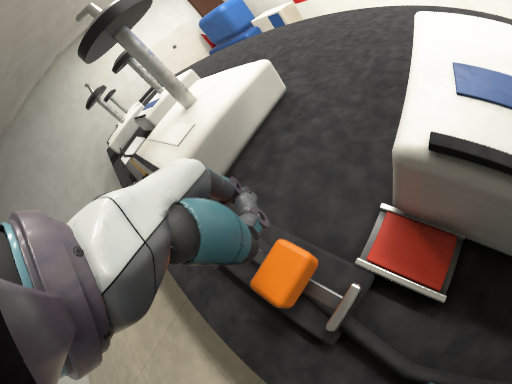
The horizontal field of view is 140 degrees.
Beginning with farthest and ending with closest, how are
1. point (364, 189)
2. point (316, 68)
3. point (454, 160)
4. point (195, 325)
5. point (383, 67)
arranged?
point (195, 325), point (316, 68), point (383, 67), point (364, 189), point (454, 160)

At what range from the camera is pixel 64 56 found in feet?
7.83

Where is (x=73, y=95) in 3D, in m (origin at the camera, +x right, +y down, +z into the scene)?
(-3.841, -2.031, 2.879)

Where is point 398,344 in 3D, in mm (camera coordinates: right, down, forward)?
(211, 226, 200)

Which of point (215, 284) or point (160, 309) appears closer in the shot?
point (215, 284)

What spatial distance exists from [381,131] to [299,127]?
22.9cm

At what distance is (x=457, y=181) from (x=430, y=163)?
3.9 centimetres

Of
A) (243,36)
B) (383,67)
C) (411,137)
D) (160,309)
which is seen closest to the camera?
(411,137)

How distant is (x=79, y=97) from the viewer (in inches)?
117.82

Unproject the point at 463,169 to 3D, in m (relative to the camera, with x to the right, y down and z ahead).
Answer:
(0.214, -0.023, 0.139)

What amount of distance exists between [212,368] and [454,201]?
1626 millimetres

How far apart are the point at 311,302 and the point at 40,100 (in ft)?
17.68

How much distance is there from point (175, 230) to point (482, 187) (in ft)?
0.90

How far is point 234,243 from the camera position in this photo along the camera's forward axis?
11.5 cm

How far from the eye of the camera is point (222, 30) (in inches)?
142.64

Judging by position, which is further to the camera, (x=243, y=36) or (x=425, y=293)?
(x=243, y=36)

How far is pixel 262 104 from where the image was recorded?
0.63 m

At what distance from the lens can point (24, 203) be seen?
100.35 inches

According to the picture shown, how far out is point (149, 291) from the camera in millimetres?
69

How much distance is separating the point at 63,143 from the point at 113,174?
1.44 m

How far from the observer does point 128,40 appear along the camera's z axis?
1.524 ft

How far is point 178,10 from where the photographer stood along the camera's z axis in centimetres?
367.3
